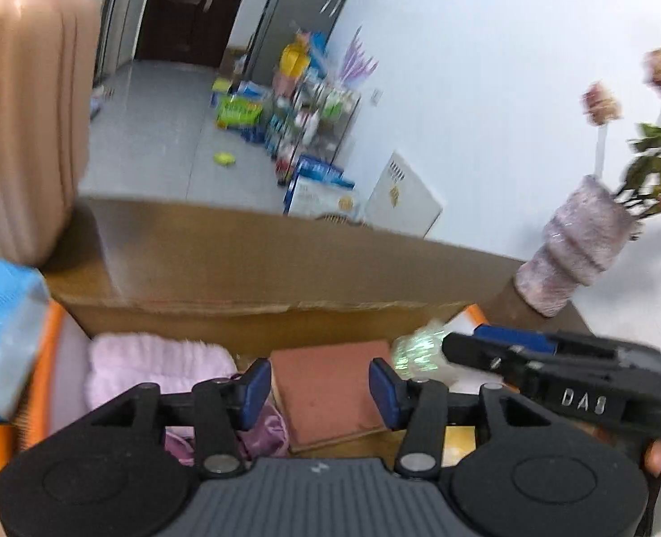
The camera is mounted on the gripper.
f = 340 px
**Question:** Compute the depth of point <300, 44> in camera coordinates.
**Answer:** 80 in

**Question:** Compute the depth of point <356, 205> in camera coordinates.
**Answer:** 61 in

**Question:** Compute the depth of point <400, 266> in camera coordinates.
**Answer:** 17 in

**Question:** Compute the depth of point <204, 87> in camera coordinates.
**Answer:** 114 in

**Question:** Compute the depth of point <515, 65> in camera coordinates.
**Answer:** 31 in

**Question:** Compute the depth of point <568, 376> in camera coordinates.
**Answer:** 5 in

